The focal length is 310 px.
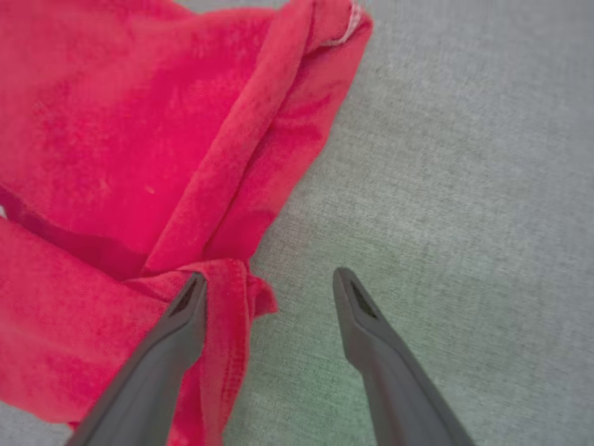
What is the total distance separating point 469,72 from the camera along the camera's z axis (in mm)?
163

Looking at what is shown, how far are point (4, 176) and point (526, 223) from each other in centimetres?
23.9

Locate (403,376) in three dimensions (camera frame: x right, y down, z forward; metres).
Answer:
(0.023, 0.034, 0.066)

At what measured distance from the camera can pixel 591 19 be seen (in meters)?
0.185

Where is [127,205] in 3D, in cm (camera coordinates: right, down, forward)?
(-7.5, -0.8, 13.0)

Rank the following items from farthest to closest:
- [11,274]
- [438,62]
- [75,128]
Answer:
[438,62], [75,128], [11,274]

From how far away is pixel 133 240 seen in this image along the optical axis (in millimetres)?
127

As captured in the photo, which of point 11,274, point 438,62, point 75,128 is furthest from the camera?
point 438,62

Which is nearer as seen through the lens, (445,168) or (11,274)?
(11,274)

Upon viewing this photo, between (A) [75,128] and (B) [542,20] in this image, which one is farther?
(B) [542,20]

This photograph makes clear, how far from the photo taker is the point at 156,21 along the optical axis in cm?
14.1

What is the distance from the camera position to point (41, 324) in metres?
0.102

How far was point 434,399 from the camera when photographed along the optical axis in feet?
0.200

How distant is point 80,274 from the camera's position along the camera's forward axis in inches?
4.16

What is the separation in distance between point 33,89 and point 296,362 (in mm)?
173

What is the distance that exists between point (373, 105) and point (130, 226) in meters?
0.125

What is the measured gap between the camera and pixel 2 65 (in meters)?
0.136

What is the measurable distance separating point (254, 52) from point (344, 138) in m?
0.054

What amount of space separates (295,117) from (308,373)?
11.0cm

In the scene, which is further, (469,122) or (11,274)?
(469,122)

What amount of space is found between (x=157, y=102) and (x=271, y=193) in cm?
6.6

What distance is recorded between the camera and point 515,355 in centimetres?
13.5

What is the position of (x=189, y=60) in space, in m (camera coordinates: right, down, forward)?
(-0.047, -0.071, 0.134)
